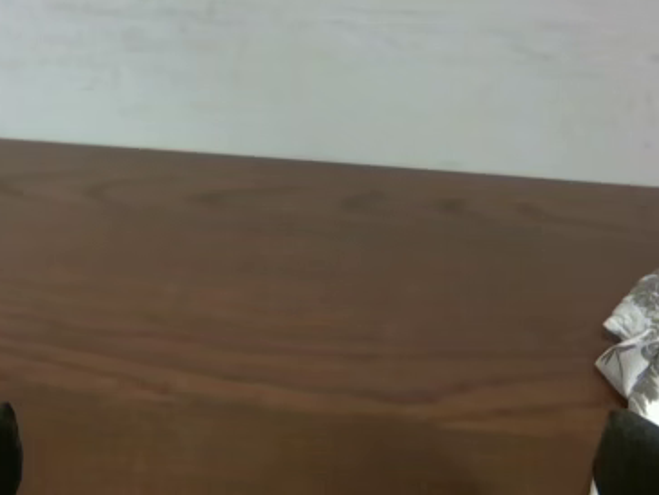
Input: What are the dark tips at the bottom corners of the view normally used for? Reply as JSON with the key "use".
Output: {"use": "gripping and holding objects"}
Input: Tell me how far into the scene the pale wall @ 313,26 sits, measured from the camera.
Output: 0.553m
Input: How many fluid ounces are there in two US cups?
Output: There are 16 US fluid ounces in two US cups.
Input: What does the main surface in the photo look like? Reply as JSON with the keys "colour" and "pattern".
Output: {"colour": "dark brown", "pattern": "wood grain"}
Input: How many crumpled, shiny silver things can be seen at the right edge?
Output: Just one
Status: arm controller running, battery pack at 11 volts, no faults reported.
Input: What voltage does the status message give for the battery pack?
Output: The battery pack is at 11 volts.
